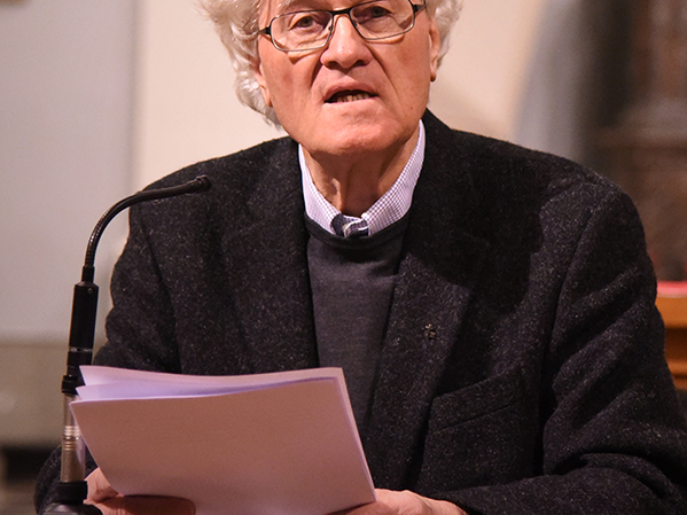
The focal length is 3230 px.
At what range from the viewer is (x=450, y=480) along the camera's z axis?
422 centimetres

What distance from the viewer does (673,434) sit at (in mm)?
4091

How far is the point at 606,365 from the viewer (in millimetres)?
4131

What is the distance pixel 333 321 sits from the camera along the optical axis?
14.8ft

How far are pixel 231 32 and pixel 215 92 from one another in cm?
1213

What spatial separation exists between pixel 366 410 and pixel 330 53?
488mm

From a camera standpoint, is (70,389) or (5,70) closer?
(70,389)

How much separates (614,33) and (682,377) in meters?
12.3

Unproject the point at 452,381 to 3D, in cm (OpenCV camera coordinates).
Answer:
(14, 16, 429)

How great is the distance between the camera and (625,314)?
13.9 feet

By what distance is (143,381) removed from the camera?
3248mm

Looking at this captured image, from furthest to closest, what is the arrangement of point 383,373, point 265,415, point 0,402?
point 0,402 > point 383,373 > point 265,415

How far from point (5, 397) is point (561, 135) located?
12.1ft

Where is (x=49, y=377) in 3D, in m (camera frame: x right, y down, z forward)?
(-1.59, 0.65, 17.54)

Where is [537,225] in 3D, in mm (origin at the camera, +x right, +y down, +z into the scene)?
(269, -44, 4475)

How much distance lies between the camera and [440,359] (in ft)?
13.9

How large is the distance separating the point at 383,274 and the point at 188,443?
135 centimetres

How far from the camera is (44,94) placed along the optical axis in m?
17.8

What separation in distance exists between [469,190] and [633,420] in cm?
65

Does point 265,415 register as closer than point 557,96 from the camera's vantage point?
Yes

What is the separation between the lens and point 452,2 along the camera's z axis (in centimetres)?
489

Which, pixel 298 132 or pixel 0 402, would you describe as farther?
pixel 0 402

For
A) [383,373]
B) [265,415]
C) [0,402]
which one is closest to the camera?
[265,415]
